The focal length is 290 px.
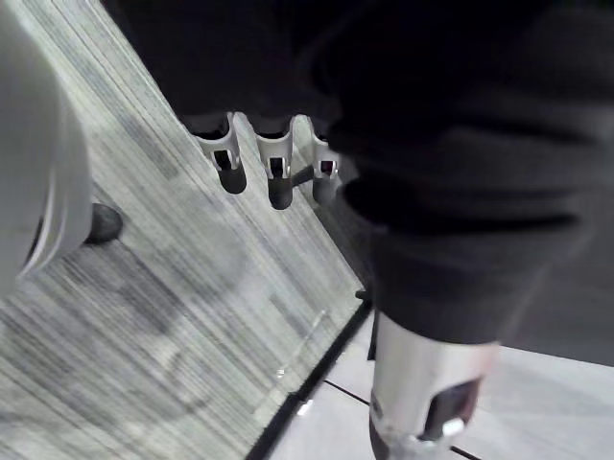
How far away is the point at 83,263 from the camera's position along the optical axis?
0.484 m

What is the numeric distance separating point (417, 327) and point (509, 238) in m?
0.029

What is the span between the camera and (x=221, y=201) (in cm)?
61.0

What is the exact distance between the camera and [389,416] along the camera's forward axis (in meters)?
0.091

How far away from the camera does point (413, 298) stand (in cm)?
6.7

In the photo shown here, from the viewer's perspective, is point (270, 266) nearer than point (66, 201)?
No

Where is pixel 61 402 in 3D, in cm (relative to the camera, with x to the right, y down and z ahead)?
(-40.5, 26.0, 46.5)

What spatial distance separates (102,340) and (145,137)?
0.363 meters

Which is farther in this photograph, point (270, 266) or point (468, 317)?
point (270, 266)

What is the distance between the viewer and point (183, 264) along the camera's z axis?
571mm

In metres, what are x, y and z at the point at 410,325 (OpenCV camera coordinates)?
(0.023, 0.021, 0.072)

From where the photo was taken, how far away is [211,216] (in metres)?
0.600

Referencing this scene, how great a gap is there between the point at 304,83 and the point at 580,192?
0.196ft

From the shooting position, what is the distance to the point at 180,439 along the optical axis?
1.846 ft

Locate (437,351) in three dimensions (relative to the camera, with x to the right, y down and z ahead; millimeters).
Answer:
(29, 26, 69)

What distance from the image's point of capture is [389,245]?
67 mm

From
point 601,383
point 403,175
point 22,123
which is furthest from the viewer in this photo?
point 601,383

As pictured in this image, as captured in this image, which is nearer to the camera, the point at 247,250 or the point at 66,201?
the point at 66,201

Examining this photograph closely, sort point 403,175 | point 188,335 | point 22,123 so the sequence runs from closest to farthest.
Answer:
point 403,175, point 22,123, point 188,335

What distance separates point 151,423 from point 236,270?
313mm

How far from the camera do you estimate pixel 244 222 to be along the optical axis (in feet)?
2.096

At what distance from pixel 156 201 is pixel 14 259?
38.9 centimetres

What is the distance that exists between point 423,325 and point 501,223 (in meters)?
0.028
